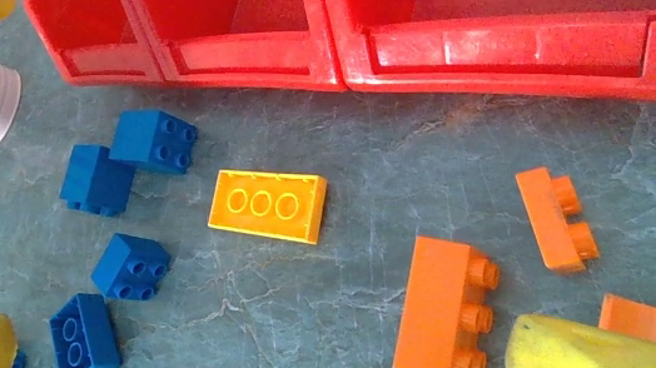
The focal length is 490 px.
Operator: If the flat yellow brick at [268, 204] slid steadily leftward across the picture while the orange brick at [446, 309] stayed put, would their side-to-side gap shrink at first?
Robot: no
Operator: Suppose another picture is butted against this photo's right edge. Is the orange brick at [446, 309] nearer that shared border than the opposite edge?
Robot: yes
